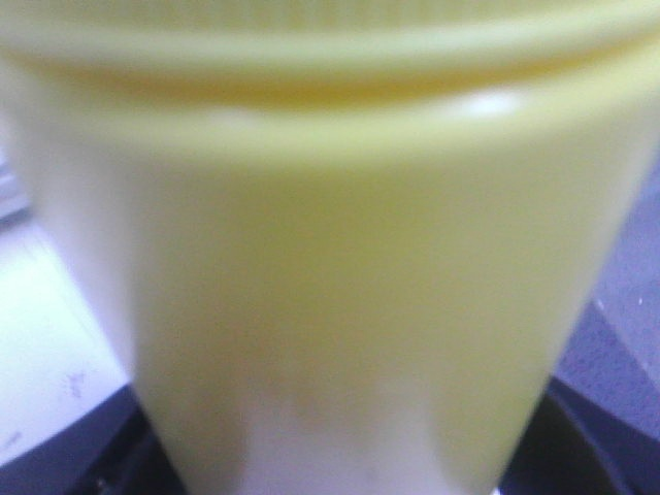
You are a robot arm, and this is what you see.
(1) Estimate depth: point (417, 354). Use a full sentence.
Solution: Point (417, 354) appears at a camera distance of 8cm.
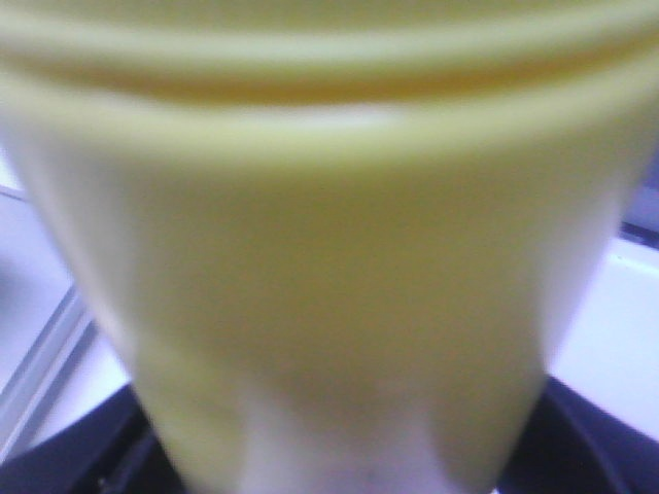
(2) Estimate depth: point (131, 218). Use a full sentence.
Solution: Point (131, 218) appears at a camera distance of 11cm.
